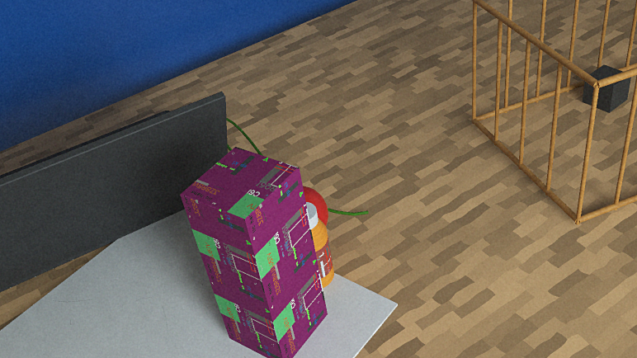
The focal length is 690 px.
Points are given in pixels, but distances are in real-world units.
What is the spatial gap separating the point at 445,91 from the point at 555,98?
28.9 cm

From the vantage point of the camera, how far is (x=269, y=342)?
2.111ft

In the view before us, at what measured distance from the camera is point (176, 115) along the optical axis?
2.233 feet

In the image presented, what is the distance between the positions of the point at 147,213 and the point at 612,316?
52.0cm

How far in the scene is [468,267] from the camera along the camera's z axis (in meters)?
0.725

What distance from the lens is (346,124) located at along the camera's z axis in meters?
0.959

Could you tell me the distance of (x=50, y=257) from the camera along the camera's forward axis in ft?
2.584

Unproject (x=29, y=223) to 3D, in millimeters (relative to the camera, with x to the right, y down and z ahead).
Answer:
(-294, 46, 705)

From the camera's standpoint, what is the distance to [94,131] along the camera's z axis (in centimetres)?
103.1

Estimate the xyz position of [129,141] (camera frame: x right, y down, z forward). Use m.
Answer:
(-0.185, -0.037, 0.674)

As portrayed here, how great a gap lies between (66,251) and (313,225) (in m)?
0.306

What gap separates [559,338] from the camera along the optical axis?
2.106 ft

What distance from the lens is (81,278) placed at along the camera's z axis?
2.587 feet

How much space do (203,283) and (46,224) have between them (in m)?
0.174

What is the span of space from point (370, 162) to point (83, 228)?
356mm

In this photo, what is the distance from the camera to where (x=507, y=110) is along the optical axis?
92.5 centimetres

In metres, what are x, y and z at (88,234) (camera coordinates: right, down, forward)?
(-0.261, 0.063, 0.789)

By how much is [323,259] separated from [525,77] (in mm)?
300
